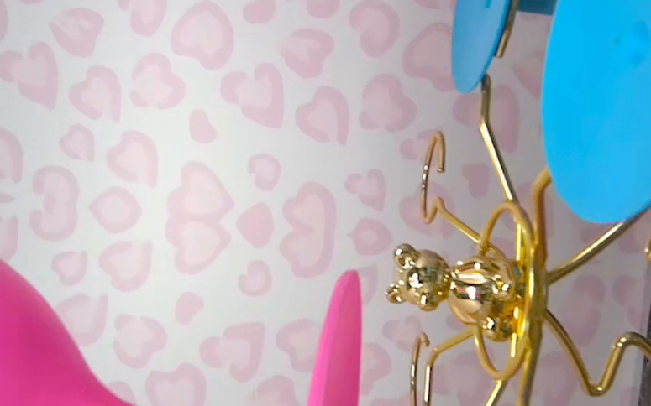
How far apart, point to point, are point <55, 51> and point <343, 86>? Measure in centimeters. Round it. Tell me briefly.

As the crow flies, point <55, 51> to point <343, 86> is 33cm.

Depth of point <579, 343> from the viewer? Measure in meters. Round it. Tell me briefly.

Relative to the camera, point <579, 343> sits at a depth of 0.65m.

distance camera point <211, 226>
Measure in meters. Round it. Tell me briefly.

Point <211, 226> is at a depth of 0.65m.

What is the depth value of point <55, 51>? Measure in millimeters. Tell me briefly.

The estimated depth of point <55, 51> from the camera is 636mm.

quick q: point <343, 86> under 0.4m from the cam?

no

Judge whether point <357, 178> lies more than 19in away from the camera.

yes

